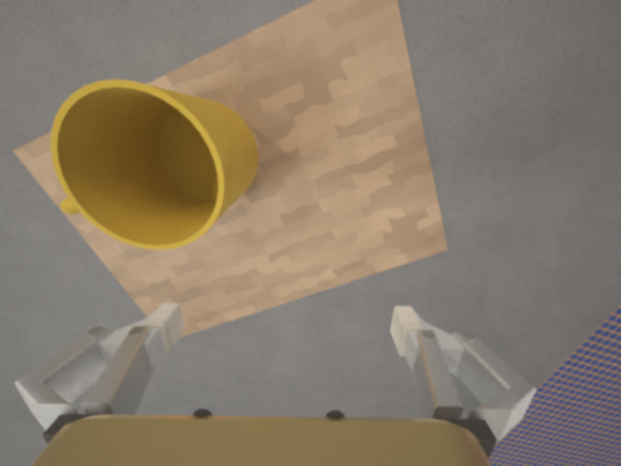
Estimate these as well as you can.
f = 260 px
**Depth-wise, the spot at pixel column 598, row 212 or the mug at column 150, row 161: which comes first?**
The mug at column 150, row 161.

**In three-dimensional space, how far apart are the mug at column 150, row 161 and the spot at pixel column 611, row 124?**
38.0 cm.

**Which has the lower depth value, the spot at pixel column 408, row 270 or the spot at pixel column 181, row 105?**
The spot at pixel column 181, row 105.

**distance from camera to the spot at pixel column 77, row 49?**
19.2 cm.

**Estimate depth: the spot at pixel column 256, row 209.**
23.9 cm.

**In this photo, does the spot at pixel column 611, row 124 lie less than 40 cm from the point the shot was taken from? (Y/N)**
Y.

